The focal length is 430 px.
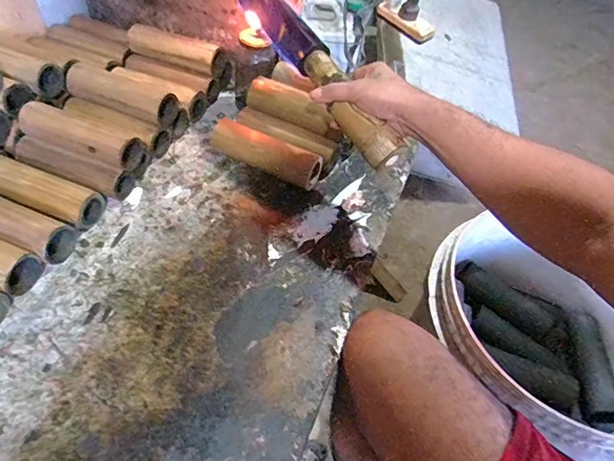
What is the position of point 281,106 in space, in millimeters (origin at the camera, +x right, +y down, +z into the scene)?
(-41, -196, 683)

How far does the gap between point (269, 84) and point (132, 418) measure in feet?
1.674

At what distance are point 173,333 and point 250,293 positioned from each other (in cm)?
10.6

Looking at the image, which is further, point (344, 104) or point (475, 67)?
point (475, 67)

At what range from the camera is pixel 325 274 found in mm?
585

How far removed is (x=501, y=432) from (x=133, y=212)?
1.753 ft

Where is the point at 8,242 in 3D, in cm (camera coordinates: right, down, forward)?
(-36.7, 1.5, 51.1)

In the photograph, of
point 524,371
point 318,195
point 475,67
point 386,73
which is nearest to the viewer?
point 386,73

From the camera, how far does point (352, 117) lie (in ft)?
1.732

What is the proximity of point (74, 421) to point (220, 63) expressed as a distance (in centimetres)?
63.7

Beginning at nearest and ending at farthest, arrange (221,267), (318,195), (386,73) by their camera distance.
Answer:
(386,73) → (221,267) → (318,195)

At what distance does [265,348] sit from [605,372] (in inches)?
23.76

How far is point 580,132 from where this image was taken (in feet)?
4.320

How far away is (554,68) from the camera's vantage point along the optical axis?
1.395 m

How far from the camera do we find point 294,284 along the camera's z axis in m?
0.568

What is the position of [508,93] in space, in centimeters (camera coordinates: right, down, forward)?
(53.8, -36.8, 119.6)

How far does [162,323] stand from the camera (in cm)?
51.4

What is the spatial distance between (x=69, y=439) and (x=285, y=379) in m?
0.226

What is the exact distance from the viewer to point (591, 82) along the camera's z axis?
1418mm

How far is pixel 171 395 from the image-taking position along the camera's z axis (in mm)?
457

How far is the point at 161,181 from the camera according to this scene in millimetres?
670

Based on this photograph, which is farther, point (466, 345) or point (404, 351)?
point (466, 345)

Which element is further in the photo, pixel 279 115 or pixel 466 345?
pixel 279 115
